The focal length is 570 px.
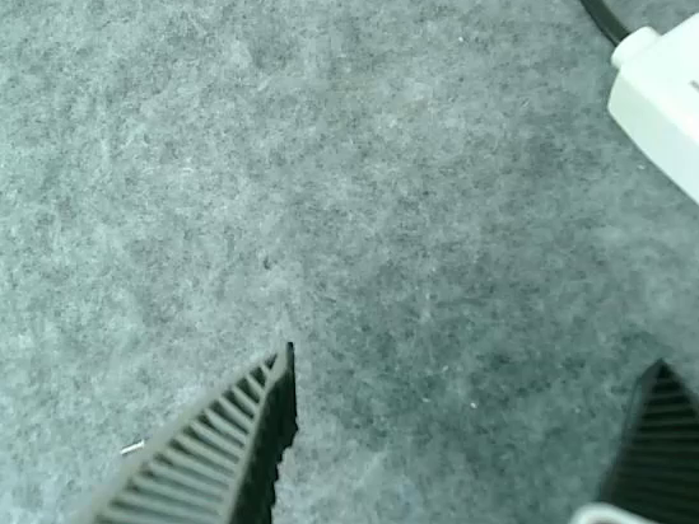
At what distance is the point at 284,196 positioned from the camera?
0.17m

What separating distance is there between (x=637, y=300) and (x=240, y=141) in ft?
0.39

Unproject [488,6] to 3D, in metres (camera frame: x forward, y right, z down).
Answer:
(0.163, 0.039, -0.072)

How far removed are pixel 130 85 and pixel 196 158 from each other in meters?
0.04

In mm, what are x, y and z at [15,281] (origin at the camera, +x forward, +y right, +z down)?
(184, -105, 6)

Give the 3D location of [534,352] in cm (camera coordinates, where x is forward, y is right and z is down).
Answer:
(14.0, 4.5, 2.2)

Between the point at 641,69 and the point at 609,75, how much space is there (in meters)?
0.02

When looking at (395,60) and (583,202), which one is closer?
(583,202)

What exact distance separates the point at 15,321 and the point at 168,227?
57mm

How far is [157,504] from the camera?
0.269ft

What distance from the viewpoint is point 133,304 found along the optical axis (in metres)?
0.17

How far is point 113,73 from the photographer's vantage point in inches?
7.57

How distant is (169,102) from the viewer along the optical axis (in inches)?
7.24

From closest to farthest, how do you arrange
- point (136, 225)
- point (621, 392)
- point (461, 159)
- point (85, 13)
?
point (621, 392) < point (461, 159) < point (136, 225) < point (85, 13)

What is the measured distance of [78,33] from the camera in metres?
0.20

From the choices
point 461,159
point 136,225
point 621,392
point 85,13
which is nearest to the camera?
point 621,392

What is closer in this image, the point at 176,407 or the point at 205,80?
the point at 176,407

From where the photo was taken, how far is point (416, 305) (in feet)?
0.49

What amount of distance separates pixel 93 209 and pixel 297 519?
0.11 m

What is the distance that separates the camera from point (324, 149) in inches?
6.55

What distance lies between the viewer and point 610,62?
15.1 centimetres

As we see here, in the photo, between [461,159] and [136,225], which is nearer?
[461,159]

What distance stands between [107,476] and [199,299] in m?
0.06
